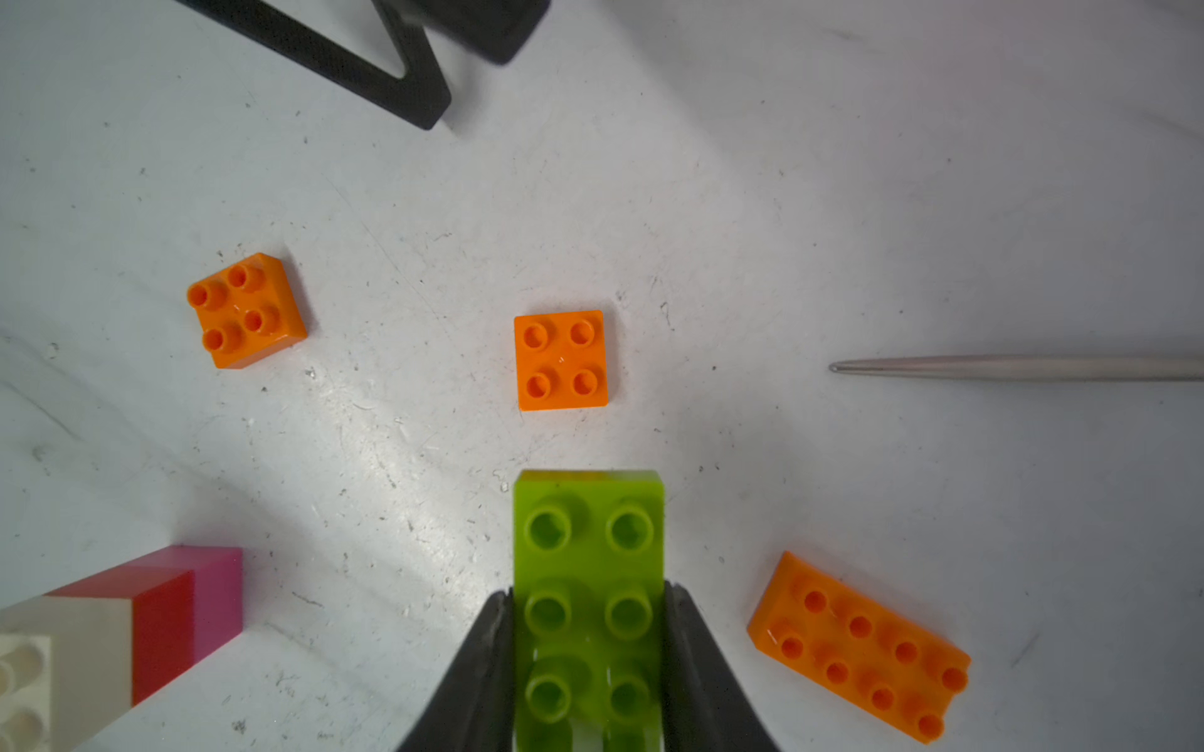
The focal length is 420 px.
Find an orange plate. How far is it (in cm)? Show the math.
Pixel: (817, 625)
Endpoints: (835, 692), (883, 607)
Apparent span = sqrt((883 - 835)^2 + (692 - 607)^2) = 98 px
True span ≈ 3.0 cm
Depth = focal length * true span / apparent span = 420 * 3.0 / 98 = 12.9 cm
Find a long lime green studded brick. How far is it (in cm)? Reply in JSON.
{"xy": [587, 518], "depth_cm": 8.4}
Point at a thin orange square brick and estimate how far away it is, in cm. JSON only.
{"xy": [244, 304], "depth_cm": 15.3}
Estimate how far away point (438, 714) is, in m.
0.062
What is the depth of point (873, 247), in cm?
15.3
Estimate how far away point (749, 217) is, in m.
0.156
